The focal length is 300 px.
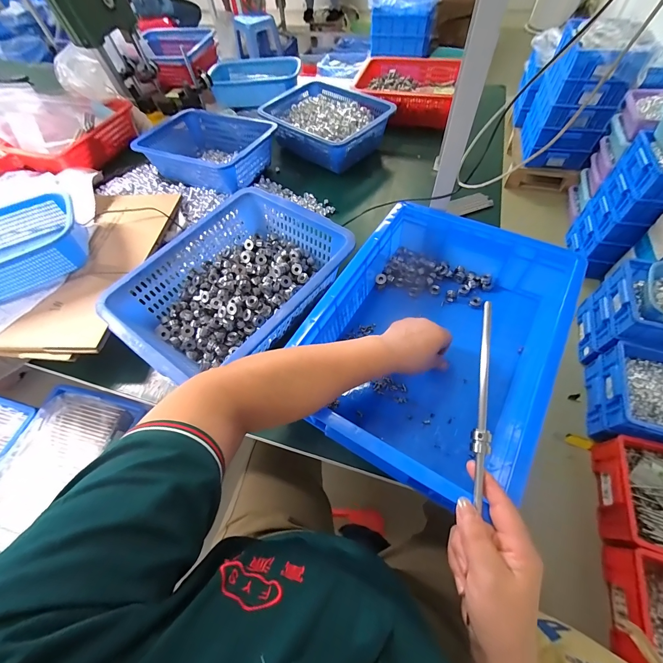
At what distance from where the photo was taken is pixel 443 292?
55.5cm

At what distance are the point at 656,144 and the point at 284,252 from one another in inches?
61.74

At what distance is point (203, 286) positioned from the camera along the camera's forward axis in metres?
0.56

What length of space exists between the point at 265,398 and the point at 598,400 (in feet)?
4.40

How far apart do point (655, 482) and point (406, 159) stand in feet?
3.97

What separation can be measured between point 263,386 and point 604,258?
1.81 metres

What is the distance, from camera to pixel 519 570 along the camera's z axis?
25.0cm

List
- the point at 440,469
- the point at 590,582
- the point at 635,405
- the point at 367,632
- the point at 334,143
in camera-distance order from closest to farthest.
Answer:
the point at 367,632
the point at 440,469
the point at 334,143
the point at 590,582
the point at 635,405

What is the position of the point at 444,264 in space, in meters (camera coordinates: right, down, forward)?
(0.213, -0.127, 0.576)

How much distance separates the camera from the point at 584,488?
1023 millimetres

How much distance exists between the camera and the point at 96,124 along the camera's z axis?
0.81 metres

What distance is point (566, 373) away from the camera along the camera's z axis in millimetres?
1266

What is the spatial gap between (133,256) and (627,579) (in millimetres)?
1490

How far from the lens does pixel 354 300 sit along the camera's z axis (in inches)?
20.62

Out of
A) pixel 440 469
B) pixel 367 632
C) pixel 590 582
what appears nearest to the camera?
pixel 367 632

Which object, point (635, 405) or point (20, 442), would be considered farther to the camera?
point (635, 405)

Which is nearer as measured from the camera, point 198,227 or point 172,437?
point 172,437

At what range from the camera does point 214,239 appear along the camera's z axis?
589mm

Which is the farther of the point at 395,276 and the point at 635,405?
the point at 635,405

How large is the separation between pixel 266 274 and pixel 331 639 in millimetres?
476

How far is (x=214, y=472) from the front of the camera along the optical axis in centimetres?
23.6

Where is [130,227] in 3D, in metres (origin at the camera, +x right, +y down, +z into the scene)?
(-0.416, -0.214, 0.631)

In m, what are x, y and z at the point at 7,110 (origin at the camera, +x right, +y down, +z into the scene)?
(-0.790, -0.538, 0.742)
